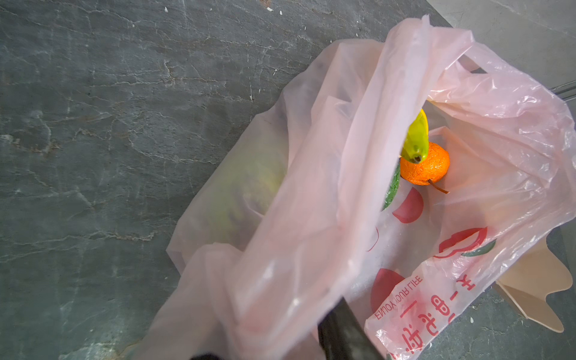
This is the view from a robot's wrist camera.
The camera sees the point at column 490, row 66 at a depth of 0.170m.
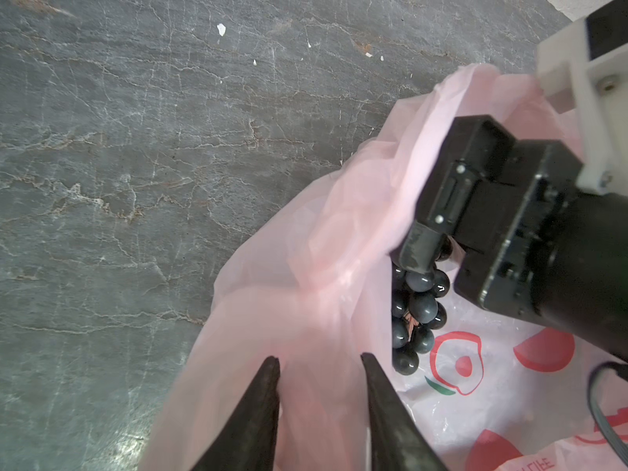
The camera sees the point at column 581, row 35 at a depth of 0.100m.
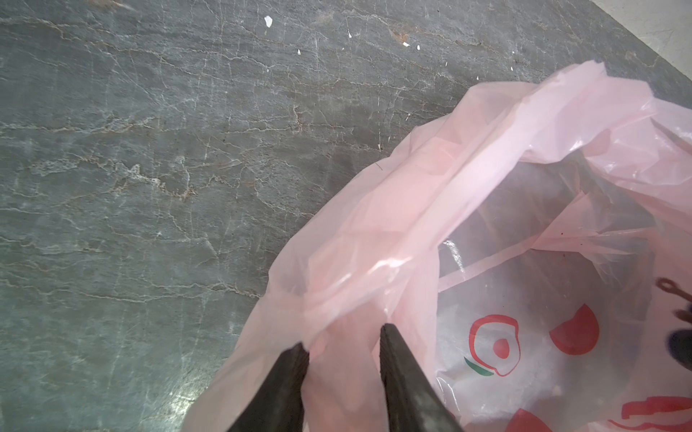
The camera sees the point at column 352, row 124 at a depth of 0.204m.
